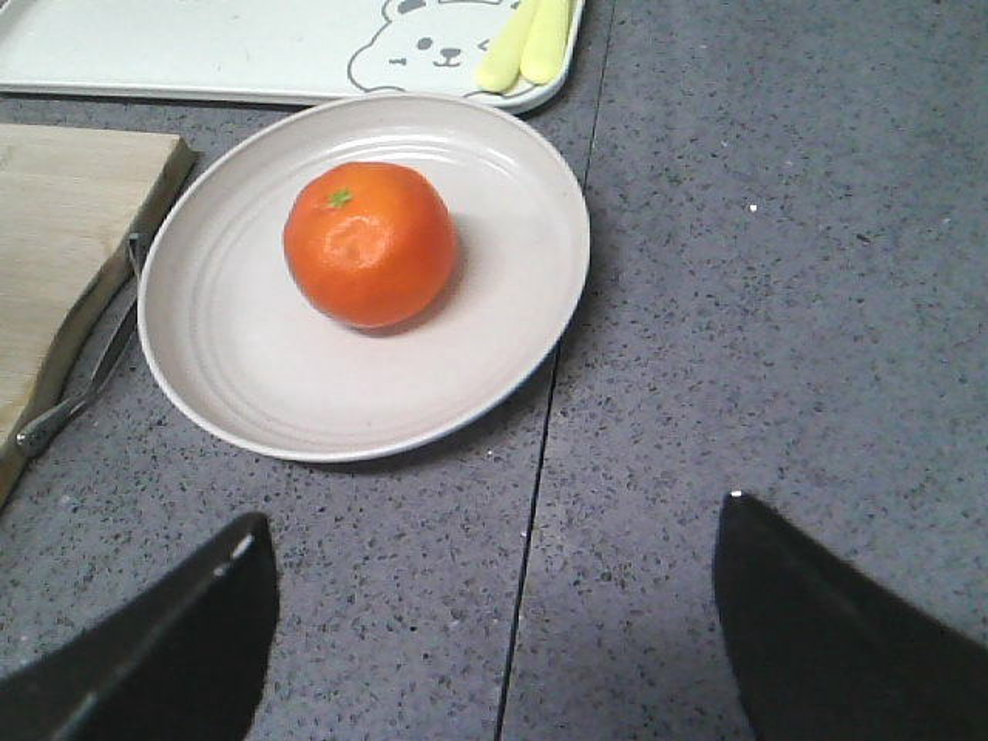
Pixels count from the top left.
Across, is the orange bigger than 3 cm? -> Yes.
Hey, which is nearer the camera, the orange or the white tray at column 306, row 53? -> The orange.
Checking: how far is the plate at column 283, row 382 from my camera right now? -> 32.3 cm.
